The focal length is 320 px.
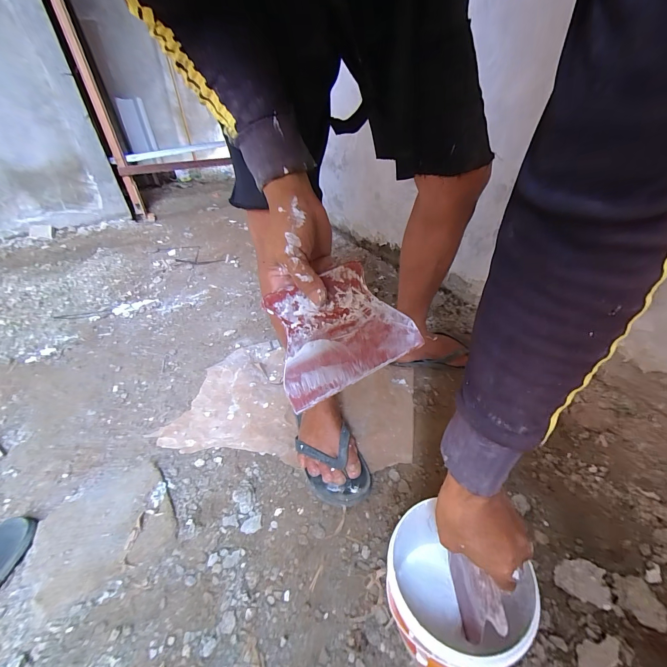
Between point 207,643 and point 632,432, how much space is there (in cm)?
81.2

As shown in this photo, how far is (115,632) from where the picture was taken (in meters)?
0.438

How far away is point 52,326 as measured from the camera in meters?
1.085

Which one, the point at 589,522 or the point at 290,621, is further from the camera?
the point at 589,522

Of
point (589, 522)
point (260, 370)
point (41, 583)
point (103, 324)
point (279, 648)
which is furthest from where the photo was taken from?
point (103, 324)

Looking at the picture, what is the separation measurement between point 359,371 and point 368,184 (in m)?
1.108

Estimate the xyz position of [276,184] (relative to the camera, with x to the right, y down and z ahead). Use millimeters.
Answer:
(-61, -160, 342)

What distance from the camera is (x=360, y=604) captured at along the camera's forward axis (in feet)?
1.480

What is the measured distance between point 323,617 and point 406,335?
0.411 metres

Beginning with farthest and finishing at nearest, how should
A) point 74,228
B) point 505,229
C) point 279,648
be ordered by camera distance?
point 74,228 > point 279,648 > point 505,229

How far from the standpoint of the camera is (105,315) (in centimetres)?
114.6

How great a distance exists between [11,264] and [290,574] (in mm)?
1850

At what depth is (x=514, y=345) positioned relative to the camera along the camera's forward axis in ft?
0.760

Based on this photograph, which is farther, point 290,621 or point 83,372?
point 83,372

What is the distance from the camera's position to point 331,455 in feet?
1.972

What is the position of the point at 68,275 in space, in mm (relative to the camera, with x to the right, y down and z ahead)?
(-1143, -249, 1377)

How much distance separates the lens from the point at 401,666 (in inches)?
15.87

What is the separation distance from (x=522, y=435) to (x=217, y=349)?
2.862ft

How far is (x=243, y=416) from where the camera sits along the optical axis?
72.5 cm

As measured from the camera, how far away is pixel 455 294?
103.8 cm

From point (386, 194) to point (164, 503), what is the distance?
47.06 inches

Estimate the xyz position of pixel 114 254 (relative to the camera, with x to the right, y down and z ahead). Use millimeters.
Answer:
(-1053, -381, 1538)

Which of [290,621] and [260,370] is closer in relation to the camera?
[290,621]
